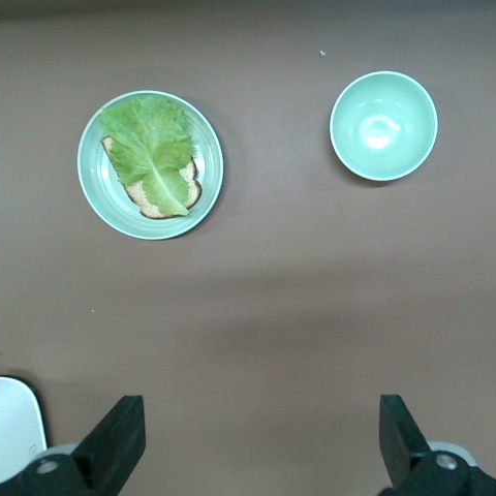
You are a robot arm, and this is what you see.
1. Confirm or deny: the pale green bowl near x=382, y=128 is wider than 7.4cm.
yes
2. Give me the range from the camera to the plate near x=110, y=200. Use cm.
55.8cm
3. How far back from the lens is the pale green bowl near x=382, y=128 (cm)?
54.4cm
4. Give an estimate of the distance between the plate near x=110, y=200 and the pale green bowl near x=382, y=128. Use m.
0.391m
